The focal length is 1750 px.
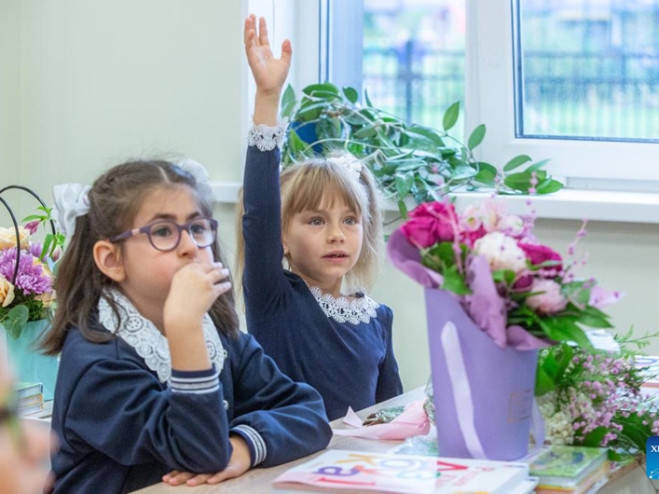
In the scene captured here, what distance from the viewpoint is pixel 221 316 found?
2.78 m

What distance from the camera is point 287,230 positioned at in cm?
368

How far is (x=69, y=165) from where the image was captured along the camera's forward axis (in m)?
5.60

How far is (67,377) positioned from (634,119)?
110 inches

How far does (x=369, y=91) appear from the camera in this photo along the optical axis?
17.6ft

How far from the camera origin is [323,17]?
539 cm

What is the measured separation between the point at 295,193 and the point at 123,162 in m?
0.82

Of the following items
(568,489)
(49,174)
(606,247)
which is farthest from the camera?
(49,174)

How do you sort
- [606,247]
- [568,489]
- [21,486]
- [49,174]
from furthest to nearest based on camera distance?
1. [49,174]
2. [606,247]
3. [568,489]
4. [21,486]

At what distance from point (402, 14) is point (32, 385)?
2202 millimetres

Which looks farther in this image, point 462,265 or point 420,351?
point 420,351

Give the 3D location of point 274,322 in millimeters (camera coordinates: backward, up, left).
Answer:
(-3497, -151, 110)

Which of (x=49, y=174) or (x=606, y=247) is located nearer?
(x=606, y=247)

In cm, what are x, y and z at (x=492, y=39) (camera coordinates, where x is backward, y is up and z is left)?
(-497, 59, -46)

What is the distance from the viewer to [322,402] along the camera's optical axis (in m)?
2.69

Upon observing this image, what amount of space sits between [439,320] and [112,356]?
47 cm

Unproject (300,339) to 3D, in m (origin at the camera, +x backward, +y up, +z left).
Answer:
(-3.53, -0.19, 0.06)

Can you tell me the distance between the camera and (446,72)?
5196 millimetres

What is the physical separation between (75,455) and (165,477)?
175 mm

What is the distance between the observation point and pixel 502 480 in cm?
202

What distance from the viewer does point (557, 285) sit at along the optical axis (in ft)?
7.02

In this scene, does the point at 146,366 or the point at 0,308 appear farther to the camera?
the point at 0,308

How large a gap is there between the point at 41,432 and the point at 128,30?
437cm
